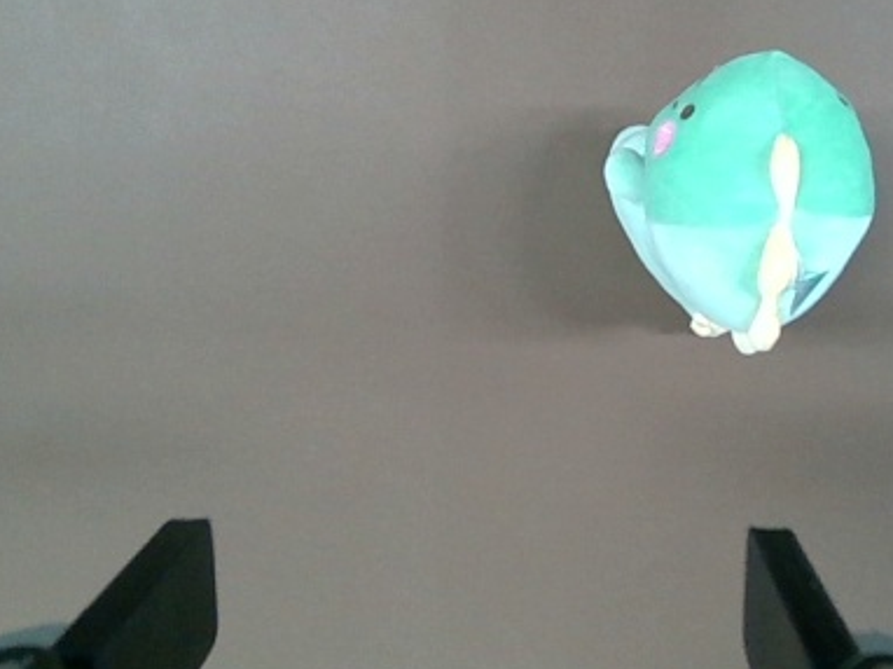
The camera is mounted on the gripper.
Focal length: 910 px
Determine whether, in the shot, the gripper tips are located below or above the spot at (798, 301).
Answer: In the shot, the gripper tips are below the spot at (798, 301).
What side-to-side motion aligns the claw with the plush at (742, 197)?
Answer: Should be 9.5 cm to the right.
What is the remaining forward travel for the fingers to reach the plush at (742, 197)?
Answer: Close to 22.6 cm.
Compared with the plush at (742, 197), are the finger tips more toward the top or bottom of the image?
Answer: The finger tips are closer to the bottom edge than the plush at (742, 197).
